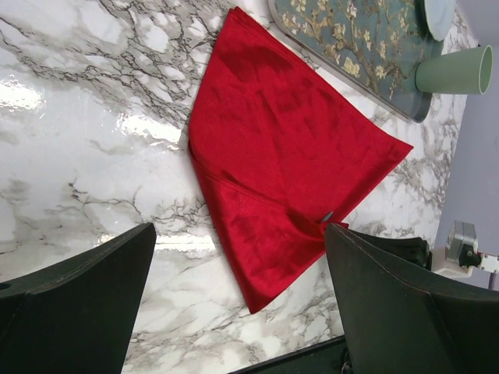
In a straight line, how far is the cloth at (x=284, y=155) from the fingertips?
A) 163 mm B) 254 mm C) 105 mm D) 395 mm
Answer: B)
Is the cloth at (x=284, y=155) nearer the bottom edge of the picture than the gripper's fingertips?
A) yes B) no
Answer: B)
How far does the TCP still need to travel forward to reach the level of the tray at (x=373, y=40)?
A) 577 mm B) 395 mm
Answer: B)
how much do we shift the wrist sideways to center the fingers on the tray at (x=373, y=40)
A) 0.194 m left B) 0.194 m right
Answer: B)
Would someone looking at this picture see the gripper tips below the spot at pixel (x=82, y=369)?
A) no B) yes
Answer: A)
